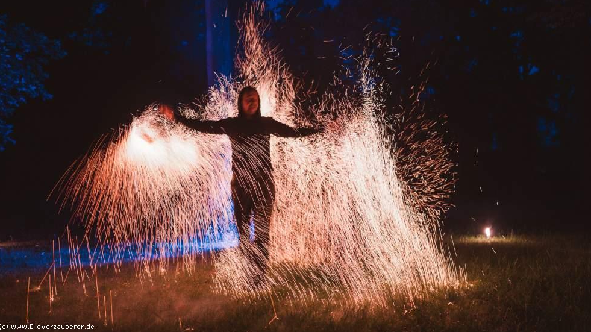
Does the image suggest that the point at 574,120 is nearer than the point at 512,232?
No

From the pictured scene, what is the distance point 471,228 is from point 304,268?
30.2 feet

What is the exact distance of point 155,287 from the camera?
7.78 meters

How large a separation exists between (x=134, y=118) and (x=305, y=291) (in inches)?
129

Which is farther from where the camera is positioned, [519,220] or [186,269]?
[519,220]

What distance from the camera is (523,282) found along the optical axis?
7734 millimetres

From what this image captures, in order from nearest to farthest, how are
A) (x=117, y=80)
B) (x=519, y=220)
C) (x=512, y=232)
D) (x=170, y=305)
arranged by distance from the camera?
(x=170, y=305) < (x=512, y=232) < (x=519, y=220) < (x=117, y=80)

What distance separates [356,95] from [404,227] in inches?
349

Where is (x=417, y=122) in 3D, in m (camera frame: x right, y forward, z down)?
(5.13, 26.14, -1.85)

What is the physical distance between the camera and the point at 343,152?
788 cm

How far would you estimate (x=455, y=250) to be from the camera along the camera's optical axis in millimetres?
10863

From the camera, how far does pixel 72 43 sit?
23.9 metres

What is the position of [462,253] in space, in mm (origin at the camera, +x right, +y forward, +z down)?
(2867, 10652, 1495)

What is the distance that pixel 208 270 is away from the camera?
8.99m

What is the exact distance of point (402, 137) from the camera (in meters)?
21.5

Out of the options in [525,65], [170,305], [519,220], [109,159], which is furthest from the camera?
[525,65]

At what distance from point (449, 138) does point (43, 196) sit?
60.5 feet

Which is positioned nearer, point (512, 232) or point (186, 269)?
point (186, 269)

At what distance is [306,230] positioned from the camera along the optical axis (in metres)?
8.22

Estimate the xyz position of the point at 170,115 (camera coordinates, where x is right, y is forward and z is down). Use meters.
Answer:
(-1.56, 7.78, -0.63)

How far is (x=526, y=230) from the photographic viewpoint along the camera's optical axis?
50.9ft

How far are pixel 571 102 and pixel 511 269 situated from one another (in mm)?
25605

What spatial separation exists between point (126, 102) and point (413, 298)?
20964 mm
